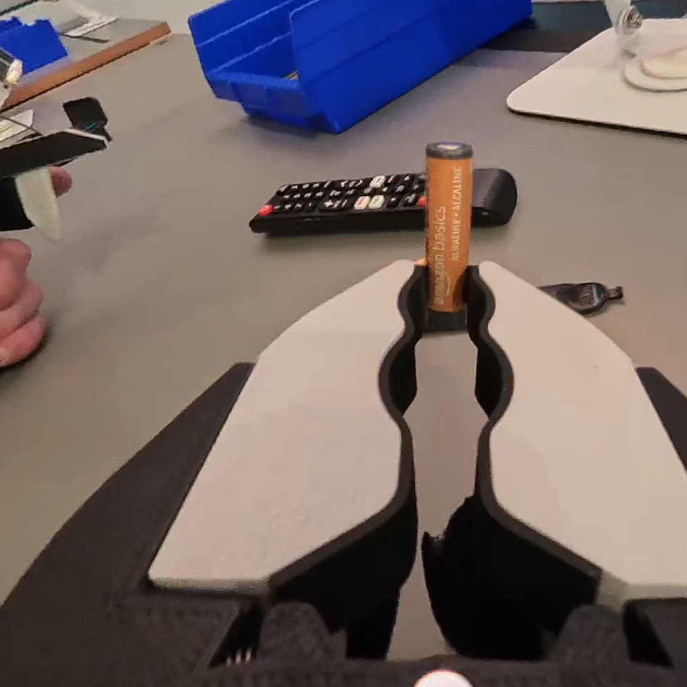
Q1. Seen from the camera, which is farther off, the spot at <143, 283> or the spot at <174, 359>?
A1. The spot at <143, 283>.

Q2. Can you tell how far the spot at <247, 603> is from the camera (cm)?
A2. Approx. 6.6 cm.

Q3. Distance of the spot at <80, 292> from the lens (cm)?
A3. Approx. 45.0 cm.

